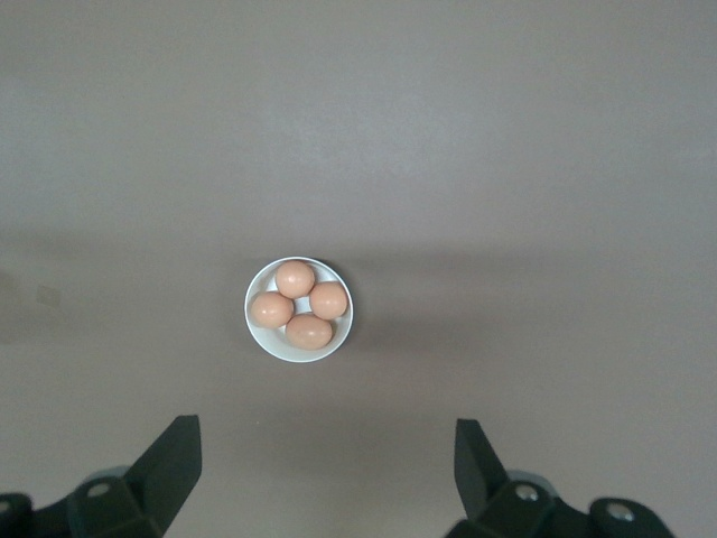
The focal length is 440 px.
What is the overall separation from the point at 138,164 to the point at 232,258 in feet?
0.50

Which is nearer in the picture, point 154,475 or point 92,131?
point 154,475

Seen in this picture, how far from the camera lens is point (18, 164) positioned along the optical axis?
0.51 m

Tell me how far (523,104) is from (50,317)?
617mm

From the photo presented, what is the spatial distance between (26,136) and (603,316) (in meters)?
0.70

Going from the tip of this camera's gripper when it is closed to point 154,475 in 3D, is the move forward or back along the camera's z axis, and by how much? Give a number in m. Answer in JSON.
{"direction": "back", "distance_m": 0.048}

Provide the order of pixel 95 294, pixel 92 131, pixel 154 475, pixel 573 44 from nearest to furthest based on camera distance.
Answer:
pixel 154 475, pixel 573 44, pixel 92 131, pixel 95 294

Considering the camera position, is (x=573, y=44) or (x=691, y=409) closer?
(x=573, y=44)

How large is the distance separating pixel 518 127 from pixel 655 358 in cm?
31.6

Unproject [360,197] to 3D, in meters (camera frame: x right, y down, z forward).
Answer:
(-0.001, -0.083, 0.493)

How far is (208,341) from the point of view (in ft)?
1.75

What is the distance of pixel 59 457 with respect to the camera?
569 millimetres

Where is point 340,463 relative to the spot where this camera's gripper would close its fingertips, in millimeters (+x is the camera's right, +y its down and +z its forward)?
(-16, 186, 386)

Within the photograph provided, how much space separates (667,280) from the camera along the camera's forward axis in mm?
491

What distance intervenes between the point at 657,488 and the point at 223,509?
55.3cm

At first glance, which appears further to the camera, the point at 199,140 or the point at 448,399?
the point at 448,399

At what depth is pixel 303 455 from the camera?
0.55m

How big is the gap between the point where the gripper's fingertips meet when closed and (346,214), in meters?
0.36

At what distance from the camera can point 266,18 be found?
18.34 inches

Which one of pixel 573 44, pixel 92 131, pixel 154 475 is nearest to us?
pixel 154 475

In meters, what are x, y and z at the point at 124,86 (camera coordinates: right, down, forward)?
(-0.267, -0.208, 0.486)

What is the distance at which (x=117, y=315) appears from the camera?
0.53 m

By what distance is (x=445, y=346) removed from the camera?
1.701 feet

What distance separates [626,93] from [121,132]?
1.844ft

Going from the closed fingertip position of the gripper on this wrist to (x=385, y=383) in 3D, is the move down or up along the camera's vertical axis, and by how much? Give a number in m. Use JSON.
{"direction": "down", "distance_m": 0.078}

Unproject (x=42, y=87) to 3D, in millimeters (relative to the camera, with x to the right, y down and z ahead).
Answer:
(-365, -209, 490)

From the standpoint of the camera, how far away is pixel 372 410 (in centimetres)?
53.6
